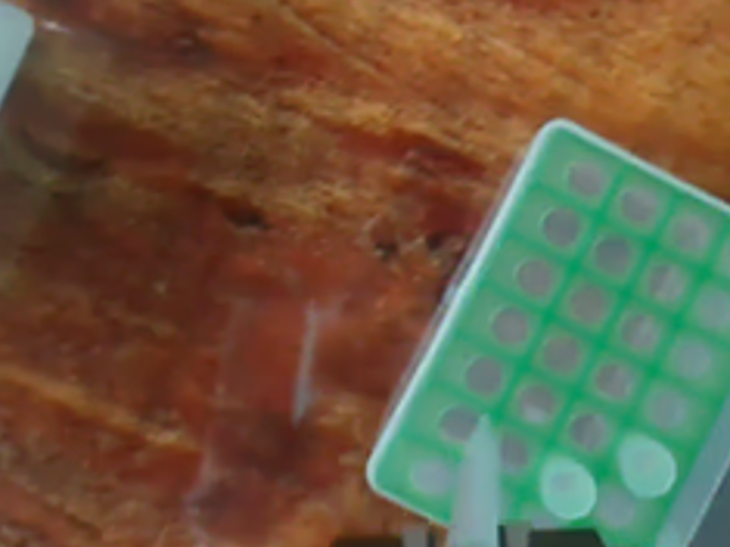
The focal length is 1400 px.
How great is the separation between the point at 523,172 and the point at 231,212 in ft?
0.54

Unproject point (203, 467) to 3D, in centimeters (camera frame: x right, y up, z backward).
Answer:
(-6.2, -7.5, -56.0)

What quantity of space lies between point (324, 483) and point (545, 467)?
0.528ft

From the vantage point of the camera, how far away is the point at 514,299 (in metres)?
0.42

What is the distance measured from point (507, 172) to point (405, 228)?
4.6 cm

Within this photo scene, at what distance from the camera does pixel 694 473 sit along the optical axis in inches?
16.73

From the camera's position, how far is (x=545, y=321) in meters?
0.42

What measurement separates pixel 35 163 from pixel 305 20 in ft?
0.39

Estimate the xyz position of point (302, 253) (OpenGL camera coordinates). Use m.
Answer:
(-0.024, 0.008, -0.552)

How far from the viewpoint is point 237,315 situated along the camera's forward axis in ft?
1.82

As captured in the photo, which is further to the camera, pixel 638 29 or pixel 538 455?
pixel 638 29

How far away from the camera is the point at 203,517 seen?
22.10 inches

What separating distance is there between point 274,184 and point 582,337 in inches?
6.92

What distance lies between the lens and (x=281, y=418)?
557 mm

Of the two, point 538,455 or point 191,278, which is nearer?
point 538,455

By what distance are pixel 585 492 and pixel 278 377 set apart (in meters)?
0.18

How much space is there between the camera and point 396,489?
0.43m

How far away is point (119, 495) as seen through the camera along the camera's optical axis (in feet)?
1.84

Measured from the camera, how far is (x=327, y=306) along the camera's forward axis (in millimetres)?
553

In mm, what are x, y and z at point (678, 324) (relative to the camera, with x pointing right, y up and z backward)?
(93, -16, -414)
